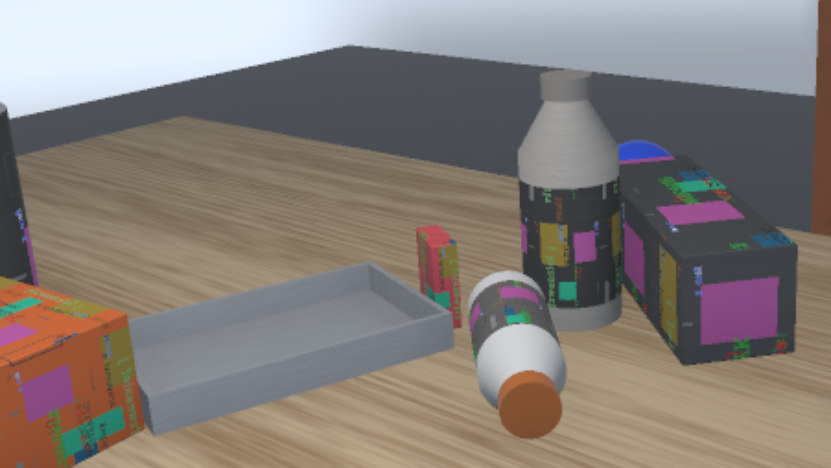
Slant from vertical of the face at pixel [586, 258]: 0 deg
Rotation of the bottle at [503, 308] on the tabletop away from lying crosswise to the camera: 89 deg
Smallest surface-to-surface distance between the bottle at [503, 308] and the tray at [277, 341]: 0.9 centimeters
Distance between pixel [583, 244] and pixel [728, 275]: 9.1 centimeters
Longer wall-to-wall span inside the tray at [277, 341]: 16.7 centimeters
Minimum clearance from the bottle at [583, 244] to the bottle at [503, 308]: 1.4 centimeters
